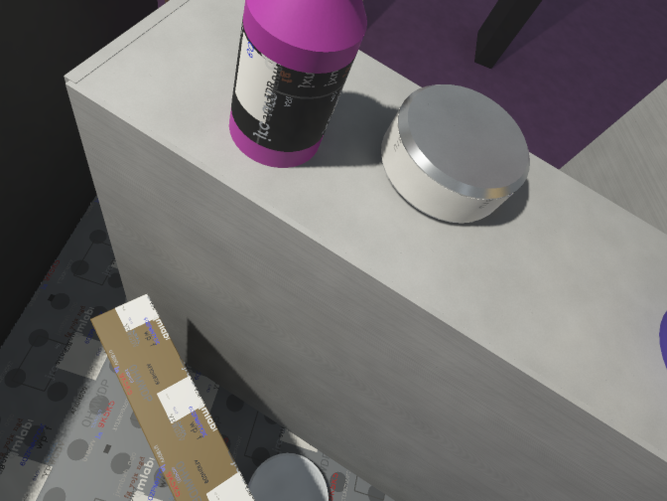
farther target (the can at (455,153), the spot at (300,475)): The spot at (300,475).
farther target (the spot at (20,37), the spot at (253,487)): The spot at (253,487).
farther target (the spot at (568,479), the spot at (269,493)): The spot at (269,493).
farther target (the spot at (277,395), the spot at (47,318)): The spot at (47,318).
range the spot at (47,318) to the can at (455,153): 613mm.
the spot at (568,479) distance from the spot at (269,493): 408mm.
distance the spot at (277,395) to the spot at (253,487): 157mm.
